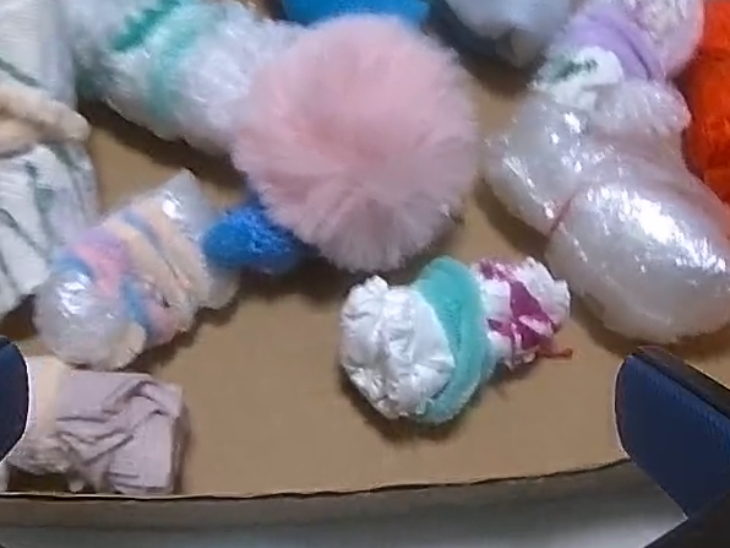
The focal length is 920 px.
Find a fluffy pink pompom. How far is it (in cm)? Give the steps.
Location: (354, 140)
Edges: (265, 65), (460, 208)
Span in pixels = sqrt((460 - 265)**2 + (208 - 65)**2) = 242 px
True span ~ 6.2 cm
Distance from the camera = focal length * true span / span in pixels = 920 * 6.2 / 242 = 23.6 cm
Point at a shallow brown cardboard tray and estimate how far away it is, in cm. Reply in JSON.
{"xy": [272, 417], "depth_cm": 23.2}
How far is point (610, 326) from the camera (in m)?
0.24
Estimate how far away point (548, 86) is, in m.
0.26
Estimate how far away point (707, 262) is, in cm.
22.3
